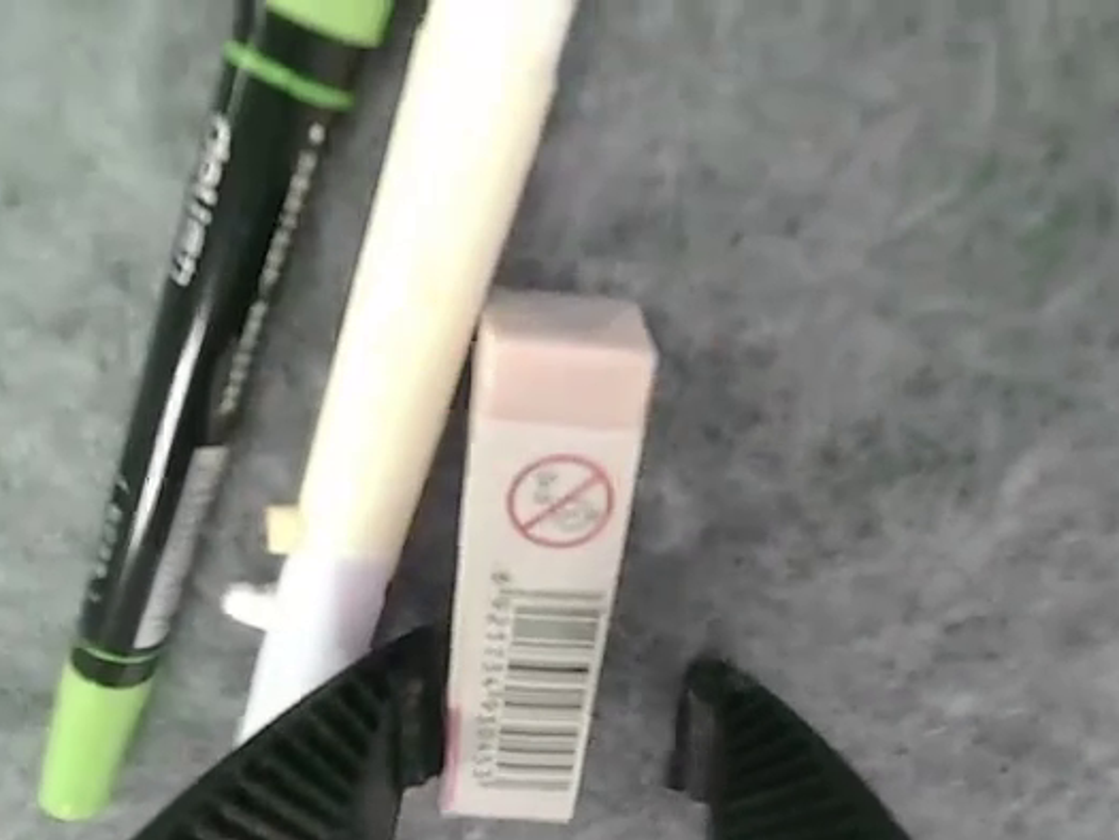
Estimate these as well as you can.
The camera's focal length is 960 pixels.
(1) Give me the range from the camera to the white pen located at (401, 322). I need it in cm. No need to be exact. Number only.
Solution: 9
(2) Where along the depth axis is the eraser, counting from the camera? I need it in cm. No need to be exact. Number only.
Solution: 9
